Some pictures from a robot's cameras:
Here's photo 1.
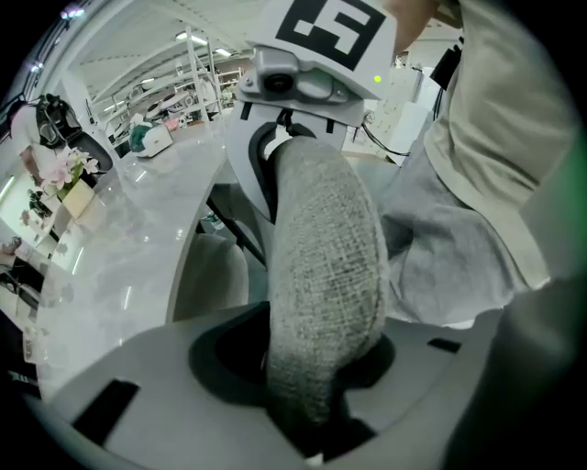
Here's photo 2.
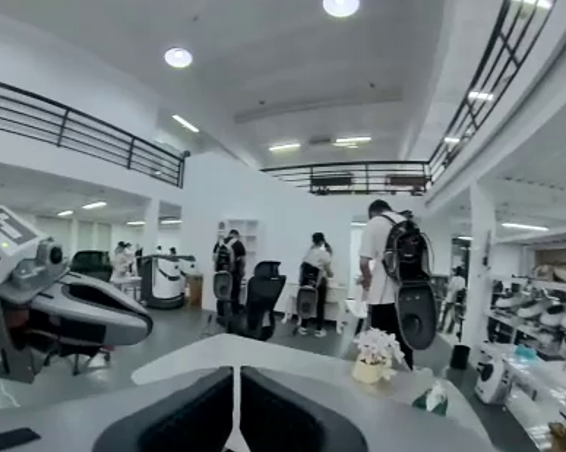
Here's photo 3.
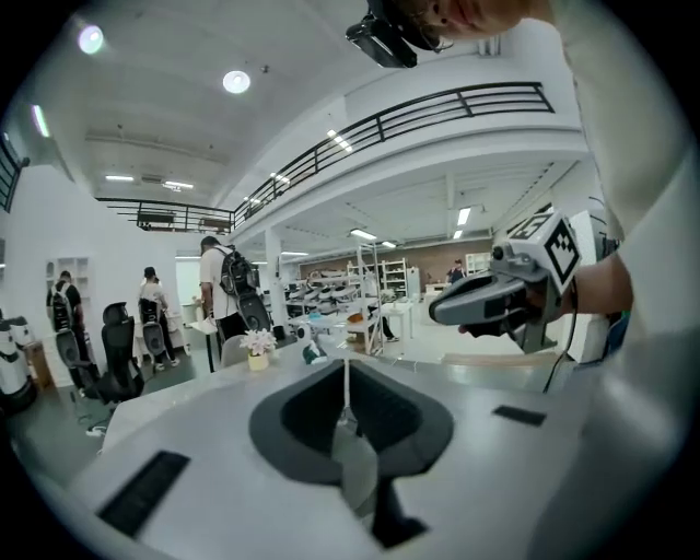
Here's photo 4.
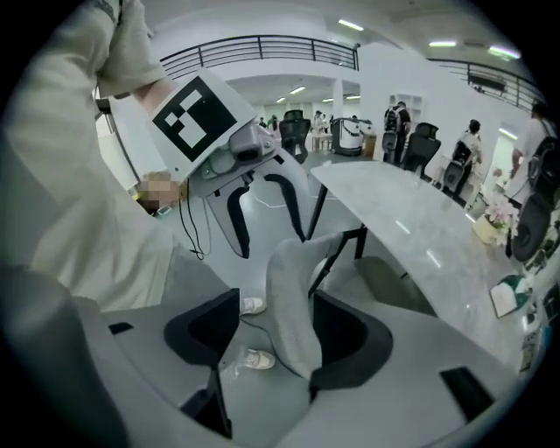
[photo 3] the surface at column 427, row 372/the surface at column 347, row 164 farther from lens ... surface at column 347, row 164
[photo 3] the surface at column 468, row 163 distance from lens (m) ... 1.5
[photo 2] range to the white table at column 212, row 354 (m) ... 0.9
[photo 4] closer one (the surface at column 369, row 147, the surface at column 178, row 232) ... surface at column 178, row 232
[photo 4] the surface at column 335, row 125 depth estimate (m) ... 3.1
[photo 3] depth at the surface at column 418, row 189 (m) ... 2.7
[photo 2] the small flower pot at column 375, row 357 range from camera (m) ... 0.7
